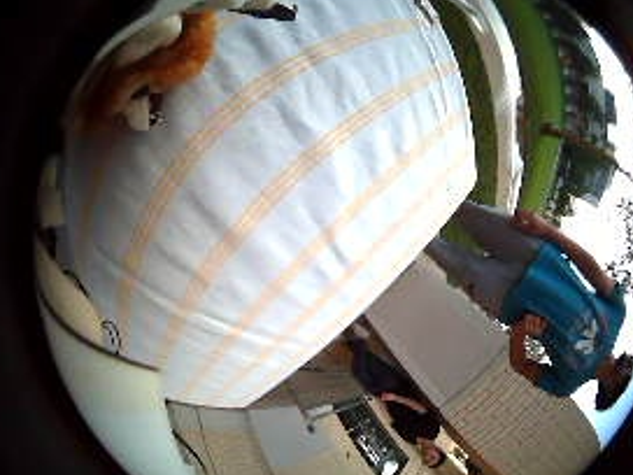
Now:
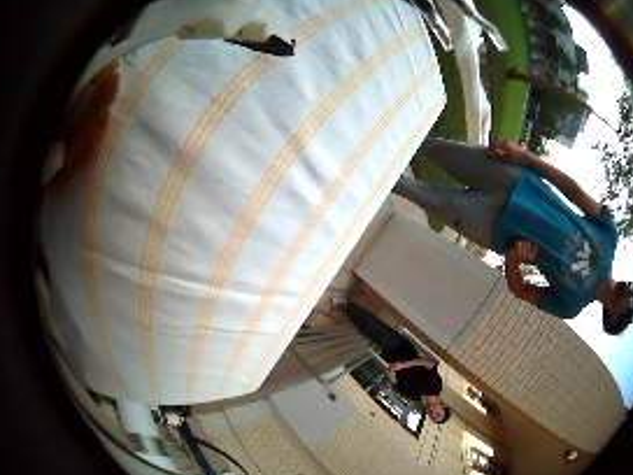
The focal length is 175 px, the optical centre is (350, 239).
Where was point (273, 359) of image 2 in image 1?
[267, 387]
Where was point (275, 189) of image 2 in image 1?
[305, 267]
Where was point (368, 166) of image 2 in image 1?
[390, 248]
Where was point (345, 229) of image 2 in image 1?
[359, 298]
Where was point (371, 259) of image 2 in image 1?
[383, 304]
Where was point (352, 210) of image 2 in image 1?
[368, 283]
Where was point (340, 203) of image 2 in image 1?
[360, 278]
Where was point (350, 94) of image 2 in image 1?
[383, 189]
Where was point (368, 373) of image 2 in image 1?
[355, 416]
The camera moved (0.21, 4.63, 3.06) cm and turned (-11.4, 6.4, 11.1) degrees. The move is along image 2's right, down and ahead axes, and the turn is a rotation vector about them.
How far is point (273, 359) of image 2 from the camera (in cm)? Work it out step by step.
Same point in image 1: (267, 387)
Lens distortion: too large to triangulate
Estimated depth ≈ 26.7 cm
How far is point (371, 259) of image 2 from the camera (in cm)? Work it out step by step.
Same point in image 1: (383, 304)
Lens distortion: small
With the camera's turn undone = (383, 304) rotated by (11.4, -6.4, -11.1) degrees = (370, 261)
Shift in y = 261 - 259 = 2 px, too small to triangulate
Estimated depth ≈ 175.2 cm
